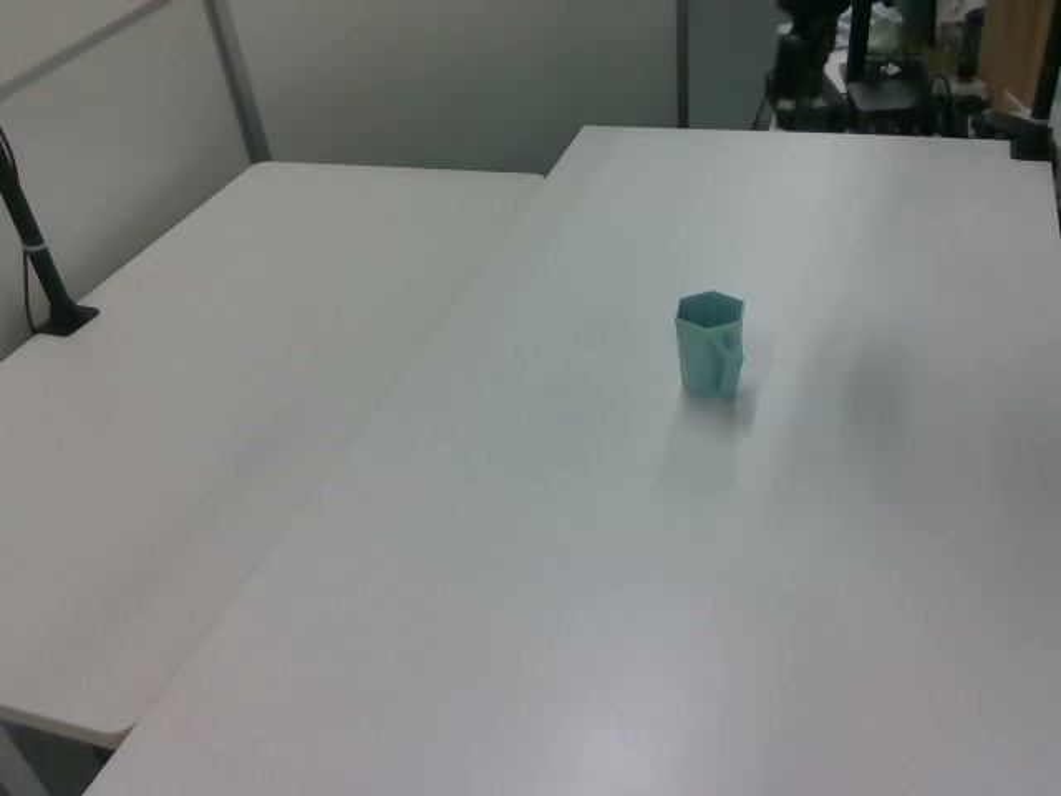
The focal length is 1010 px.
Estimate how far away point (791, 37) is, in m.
1.01
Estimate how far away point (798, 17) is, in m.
1.02
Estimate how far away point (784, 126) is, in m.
1.08
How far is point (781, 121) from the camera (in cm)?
107.1
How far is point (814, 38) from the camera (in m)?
1.04
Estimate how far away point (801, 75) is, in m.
1.04
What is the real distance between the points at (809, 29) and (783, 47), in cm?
3.7
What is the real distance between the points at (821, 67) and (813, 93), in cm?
3.2
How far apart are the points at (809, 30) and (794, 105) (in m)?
0.07
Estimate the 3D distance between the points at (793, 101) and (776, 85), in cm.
3.3
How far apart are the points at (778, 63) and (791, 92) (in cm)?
3.1
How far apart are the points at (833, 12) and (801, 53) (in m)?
0.05
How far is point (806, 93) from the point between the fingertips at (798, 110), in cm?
4.3
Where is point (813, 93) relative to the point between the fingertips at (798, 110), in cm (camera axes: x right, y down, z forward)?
2.4, -2.6, 2.6
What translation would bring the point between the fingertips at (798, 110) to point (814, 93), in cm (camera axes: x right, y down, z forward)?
2.5, -2.6, 2.5
